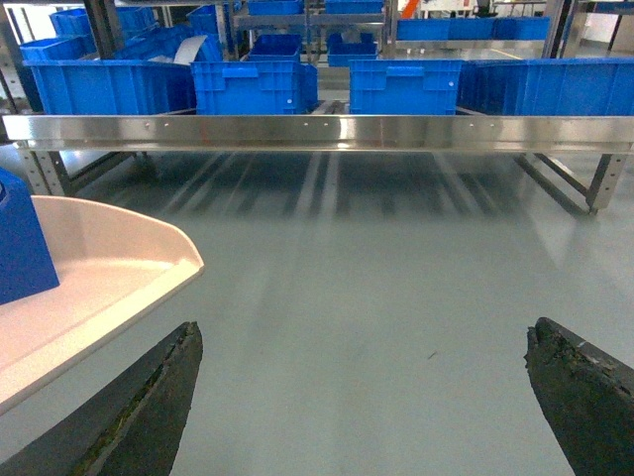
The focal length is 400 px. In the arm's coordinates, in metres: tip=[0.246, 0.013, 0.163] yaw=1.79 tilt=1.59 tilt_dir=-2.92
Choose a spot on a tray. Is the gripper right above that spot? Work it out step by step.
Tray: pixel (99, 269)
Where the gripper would land: below the image
Offset right in the image ≈ -0.181 m
Offset up in the image ≈ 0.175 m
Image right, in the arm's axes = (cos(yaw), sin(yaw)) = (cos(1.79), sin(1.79)) = (-0.217, 0.976)
Image up, in the arm's axes = (-sin(yaw), cos(yaw)) = (-0.976, -0.217)
Move = offset right × image right + offset up × image up = -0.181 × (-0.217, 0.976) + 0.175 × (-0.976, -0.217) = (-0.132, -0.215) m
Goal = tip + move = (0.246, 0.013) + (-0.132, -0.215) = (0.114, -0.202) m
Distance to move = √((-0.132)² + (-0.215)²) = 0.252 m
Lined up (within 0.02 m)? 0.252 ≥ 0.02, so no
